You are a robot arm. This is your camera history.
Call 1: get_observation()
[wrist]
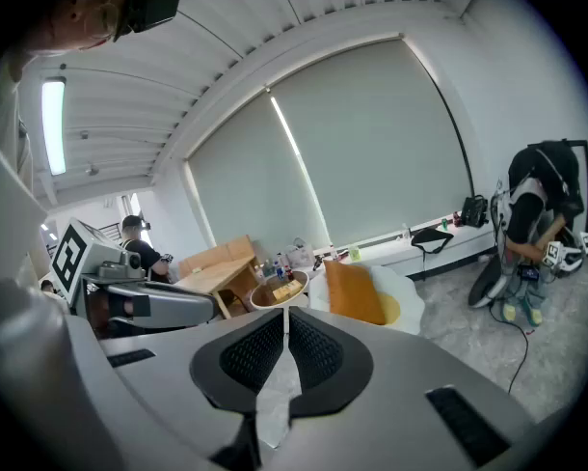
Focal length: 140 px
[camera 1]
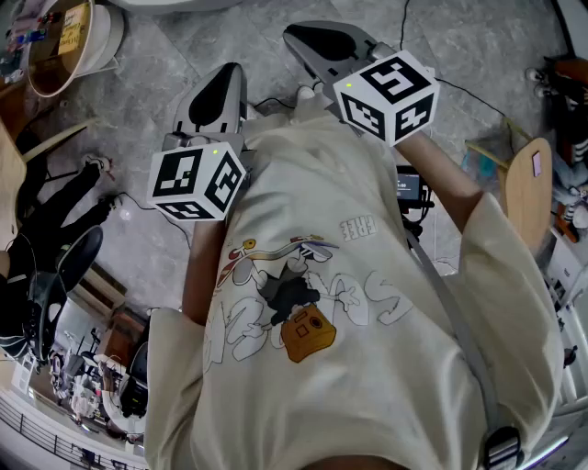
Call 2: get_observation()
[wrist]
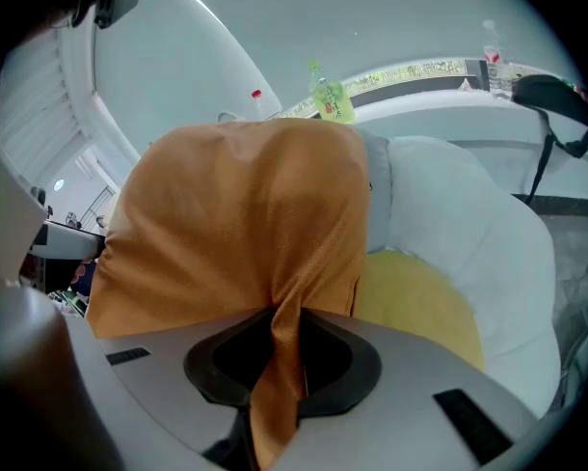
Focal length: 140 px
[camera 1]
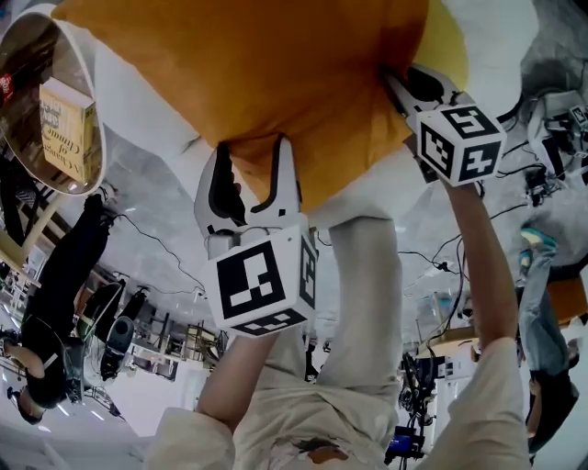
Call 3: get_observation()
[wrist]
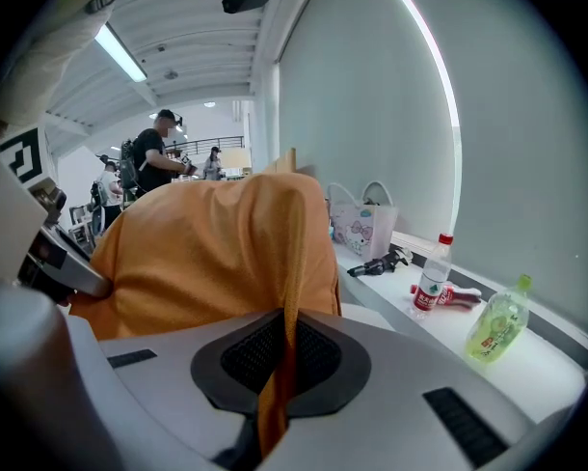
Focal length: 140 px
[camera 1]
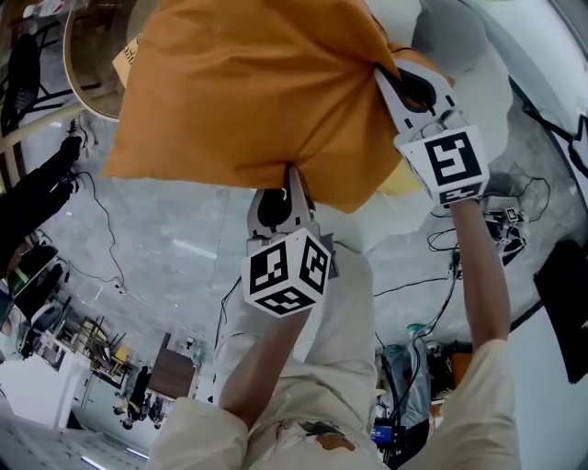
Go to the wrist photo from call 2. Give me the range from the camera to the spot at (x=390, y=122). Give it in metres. 0.28
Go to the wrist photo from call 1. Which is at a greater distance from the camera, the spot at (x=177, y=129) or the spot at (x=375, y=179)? spot at (x=177, y=129)
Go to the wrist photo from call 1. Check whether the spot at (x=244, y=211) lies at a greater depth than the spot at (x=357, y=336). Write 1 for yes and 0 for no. 1
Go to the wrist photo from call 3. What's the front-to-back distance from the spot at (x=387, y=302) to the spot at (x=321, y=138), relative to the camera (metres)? 0.54
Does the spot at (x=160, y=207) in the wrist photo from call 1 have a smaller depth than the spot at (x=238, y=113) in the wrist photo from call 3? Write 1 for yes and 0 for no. 1
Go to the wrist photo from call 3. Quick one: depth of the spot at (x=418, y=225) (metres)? 0.51
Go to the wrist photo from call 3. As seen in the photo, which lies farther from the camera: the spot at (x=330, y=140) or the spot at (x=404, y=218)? spot at (x=330, y=140)
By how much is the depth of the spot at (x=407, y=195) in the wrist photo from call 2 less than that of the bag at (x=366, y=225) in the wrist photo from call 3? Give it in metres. 0.35
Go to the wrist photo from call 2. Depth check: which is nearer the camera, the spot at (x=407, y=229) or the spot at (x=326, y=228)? spot at (x=326, y=228)
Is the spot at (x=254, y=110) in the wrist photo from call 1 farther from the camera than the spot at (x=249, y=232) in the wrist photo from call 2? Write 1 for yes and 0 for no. 1
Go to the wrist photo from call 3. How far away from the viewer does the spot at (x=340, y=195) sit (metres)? 0.65
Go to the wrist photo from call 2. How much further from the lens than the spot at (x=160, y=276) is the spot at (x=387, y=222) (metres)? 0.17
